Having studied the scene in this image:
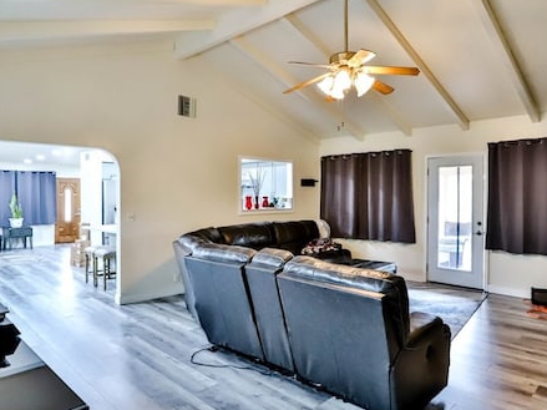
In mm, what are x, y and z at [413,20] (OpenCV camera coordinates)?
(1523, -2007, 4224)

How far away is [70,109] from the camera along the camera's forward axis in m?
4.95

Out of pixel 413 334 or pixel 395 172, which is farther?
pixel 395 172

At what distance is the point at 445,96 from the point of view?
5.33 meters

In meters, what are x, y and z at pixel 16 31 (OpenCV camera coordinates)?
(-2.34, -1.59, 3.84)

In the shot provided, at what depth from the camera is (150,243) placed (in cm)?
570

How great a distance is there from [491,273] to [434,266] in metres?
0.92

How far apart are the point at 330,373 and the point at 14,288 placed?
18.7 feet

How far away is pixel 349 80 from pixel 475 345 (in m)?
2.85

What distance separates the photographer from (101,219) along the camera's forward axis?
26.3ft

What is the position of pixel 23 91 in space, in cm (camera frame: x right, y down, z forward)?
(-274, -125, 459)

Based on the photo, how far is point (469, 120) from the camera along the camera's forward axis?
5.95 metres

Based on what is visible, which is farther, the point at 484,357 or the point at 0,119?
the point at 0,119

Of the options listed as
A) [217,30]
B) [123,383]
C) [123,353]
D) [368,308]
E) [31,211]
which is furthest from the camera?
[31,211]

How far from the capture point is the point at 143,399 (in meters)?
2.96

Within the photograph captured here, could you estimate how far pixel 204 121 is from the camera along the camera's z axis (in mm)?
6245

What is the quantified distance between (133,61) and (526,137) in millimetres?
5512

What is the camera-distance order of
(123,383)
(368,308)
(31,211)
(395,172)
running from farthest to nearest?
(31,211) > (395,172) > (123,383) > (368,308)

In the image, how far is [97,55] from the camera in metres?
5.11

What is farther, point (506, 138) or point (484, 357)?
point (506, 138)

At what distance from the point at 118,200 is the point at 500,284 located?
18.3 ft

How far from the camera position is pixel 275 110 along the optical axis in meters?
7.15

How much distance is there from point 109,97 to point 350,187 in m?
4.28
